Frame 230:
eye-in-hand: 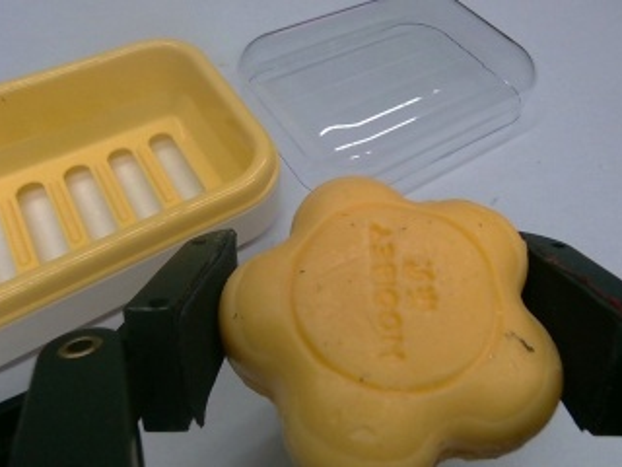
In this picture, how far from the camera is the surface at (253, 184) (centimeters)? 13.7 cm.
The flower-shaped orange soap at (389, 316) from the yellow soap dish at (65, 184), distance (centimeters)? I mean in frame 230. 15.4 cm.
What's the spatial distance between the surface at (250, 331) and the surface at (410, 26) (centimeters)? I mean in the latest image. 23.6 cm.
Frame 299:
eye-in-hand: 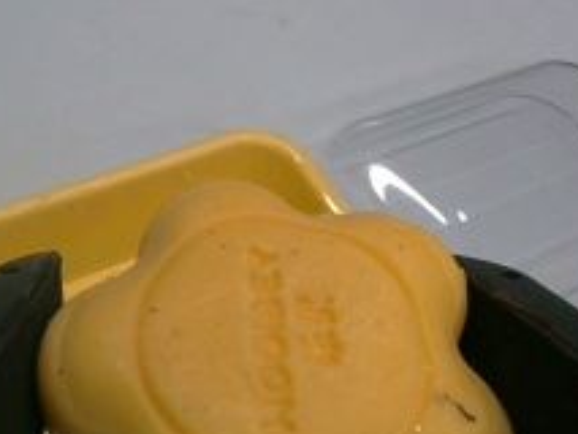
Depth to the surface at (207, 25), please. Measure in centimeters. 26.4 cm.
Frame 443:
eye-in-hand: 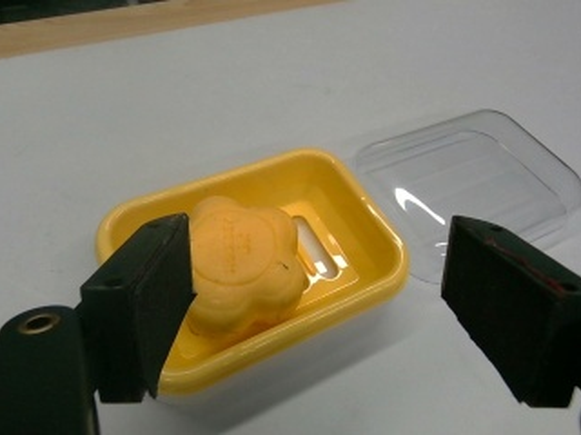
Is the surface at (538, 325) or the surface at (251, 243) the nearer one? The surface at (538, 325).
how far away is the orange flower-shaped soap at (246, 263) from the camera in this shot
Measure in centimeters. 15.9 cm.
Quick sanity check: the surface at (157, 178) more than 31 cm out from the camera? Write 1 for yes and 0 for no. 0
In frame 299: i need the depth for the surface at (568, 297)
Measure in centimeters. 22.3 cm.
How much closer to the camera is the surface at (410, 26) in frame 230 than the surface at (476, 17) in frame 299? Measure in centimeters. 6.2 cm.
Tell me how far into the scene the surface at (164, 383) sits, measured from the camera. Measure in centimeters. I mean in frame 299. 6.3 cm.
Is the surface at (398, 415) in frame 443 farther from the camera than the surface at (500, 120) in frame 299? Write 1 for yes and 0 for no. 0
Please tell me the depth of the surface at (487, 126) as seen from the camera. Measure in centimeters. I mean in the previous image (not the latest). 26.5 cm.
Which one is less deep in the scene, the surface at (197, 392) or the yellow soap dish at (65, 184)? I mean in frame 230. The surface at (197, 392).
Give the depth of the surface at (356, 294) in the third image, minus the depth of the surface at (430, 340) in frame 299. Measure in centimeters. 9.3 cm.
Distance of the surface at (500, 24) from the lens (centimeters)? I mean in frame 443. 40.1 cm.
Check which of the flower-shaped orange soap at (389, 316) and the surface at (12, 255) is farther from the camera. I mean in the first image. The surface at (12, 255).
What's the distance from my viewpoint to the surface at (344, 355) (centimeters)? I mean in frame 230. 6.3 cm.
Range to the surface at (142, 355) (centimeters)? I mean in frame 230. 6.7 cm.
